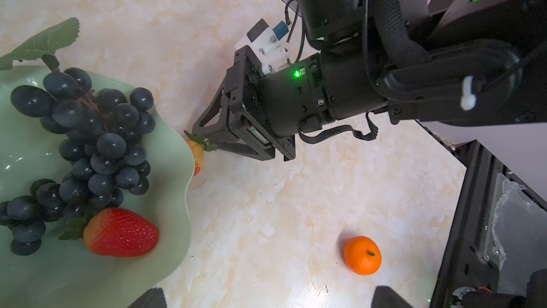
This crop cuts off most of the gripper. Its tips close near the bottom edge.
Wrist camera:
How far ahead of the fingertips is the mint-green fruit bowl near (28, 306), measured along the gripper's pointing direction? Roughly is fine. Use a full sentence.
Looking down the gripper's axis, the fingertips are behind the mint-green fruit bowl near (28, 306) by 6 cm.
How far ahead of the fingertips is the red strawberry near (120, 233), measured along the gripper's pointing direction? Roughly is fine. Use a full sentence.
Looking down the gripper's axis, the fingertips are behind the red strawberry near (120, 233) by 9 cm.
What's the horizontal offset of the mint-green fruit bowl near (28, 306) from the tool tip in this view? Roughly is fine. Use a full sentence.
With respect to the gripper tips, the lateral displacement of the mint-green fruit bowl near (28, 306) is 20 cm to the left.
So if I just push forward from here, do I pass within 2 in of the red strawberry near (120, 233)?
no
